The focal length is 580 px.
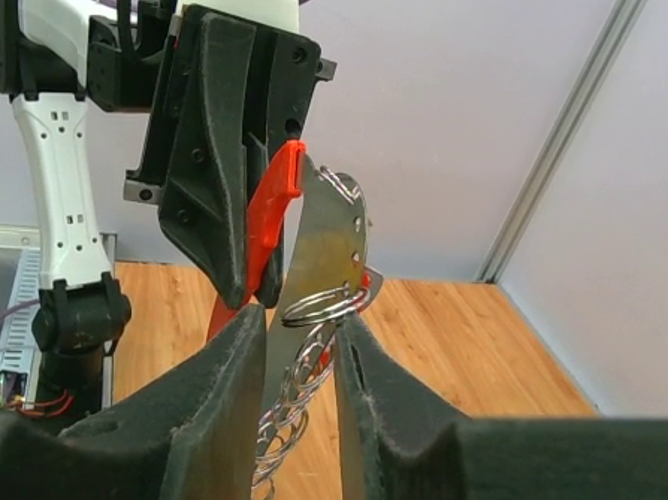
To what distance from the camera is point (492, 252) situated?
117.4 cm

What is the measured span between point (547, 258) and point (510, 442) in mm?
1099

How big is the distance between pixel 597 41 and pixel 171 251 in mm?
789

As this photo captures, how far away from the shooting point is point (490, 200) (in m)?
1.101

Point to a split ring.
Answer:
(326,305)

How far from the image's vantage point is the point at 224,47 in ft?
0.798

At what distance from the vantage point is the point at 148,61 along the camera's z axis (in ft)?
1.175

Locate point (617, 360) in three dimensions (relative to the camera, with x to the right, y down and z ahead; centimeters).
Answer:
(44.2, 17.2, 90.9)

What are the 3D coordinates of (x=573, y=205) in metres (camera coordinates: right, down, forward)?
(0.417, -0.078, 1.017)

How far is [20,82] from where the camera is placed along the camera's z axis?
0.546m

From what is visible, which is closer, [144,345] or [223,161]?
[223,161]

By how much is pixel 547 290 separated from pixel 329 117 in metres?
0.506

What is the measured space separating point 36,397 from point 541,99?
0.886 meters

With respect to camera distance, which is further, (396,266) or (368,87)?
(396,266)

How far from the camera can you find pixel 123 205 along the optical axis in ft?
2.930

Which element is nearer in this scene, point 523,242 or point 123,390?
point 123,390

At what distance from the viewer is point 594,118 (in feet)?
3.237

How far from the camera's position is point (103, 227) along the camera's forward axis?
2.974 feet
